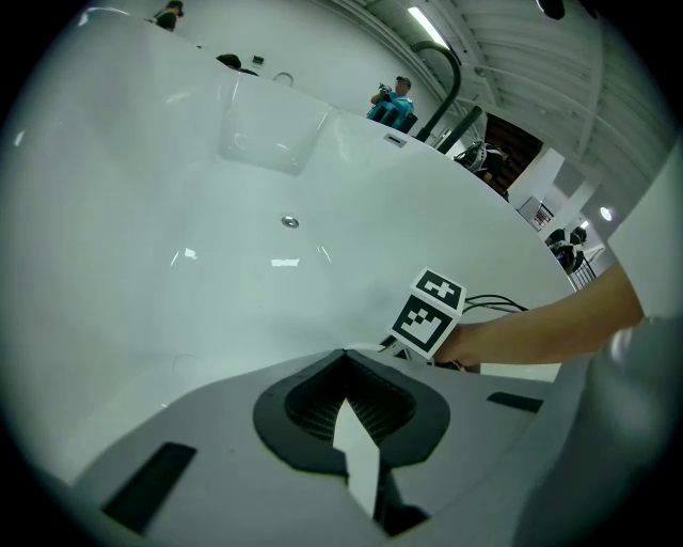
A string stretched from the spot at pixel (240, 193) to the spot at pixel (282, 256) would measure 343 millimeters.
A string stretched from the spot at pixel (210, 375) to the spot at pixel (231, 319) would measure 113 millimeters.
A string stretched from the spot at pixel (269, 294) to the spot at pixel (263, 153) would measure 809 millimeters.
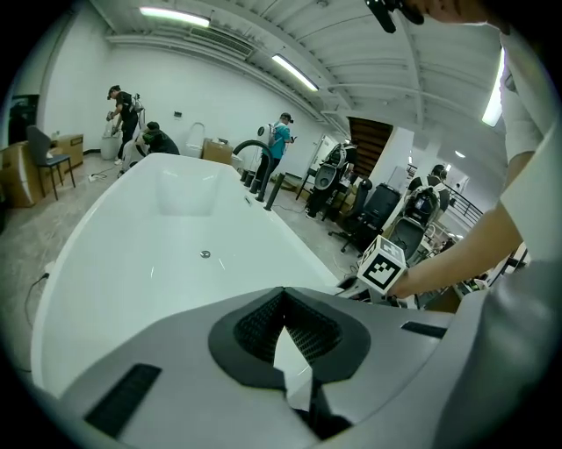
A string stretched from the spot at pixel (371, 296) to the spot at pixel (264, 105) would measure 4193 millimeters.
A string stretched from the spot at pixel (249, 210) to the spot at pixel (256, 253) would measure 233 millimeters.
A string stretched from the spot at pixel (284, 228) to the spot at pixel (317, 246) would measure 1305 millimeters.
